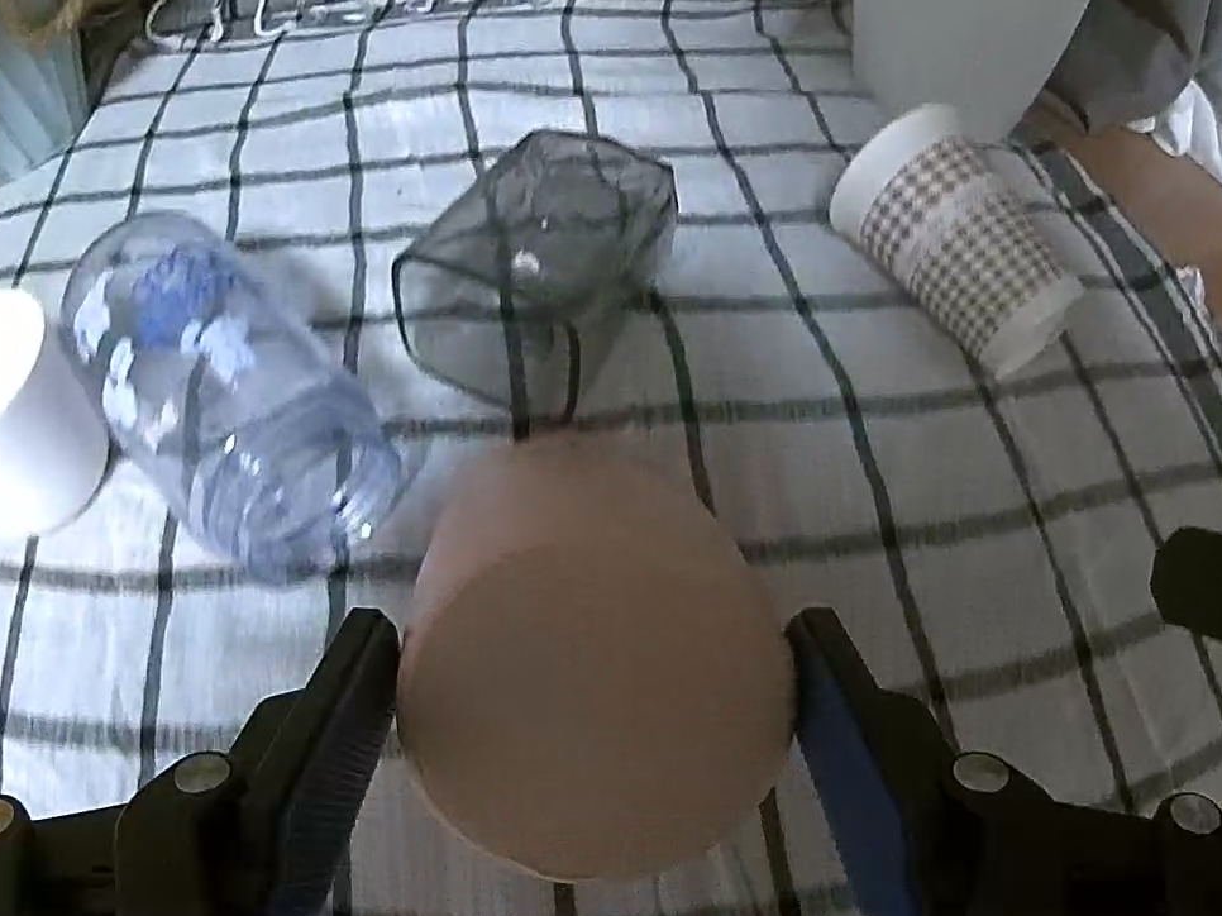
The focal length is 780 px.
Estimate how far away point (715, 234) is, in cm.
31.8
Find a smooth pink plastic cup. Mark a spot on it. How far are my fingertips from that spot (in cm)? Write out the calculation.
Where the fingertips would meet: at (587, 627), depth ≈ 13.1 cm
Smooth pink plastic cup: at (591, 680), depth ≈ 9.8 cm
Ahead = object depth - fingertip depth = 9.8 - 13.1 = -3.3 cm
Right of the fingertips ≈ 0.1 cm
Down from the fingertips ≈ -0.1 cm
Total distance = √(ahead² + right² + down²) = √((-3.3)² + 0.1² + (-0.1)²) = 3.3 cm
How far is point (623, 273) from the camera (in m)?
0.247
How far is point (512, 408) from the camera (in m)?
0.260
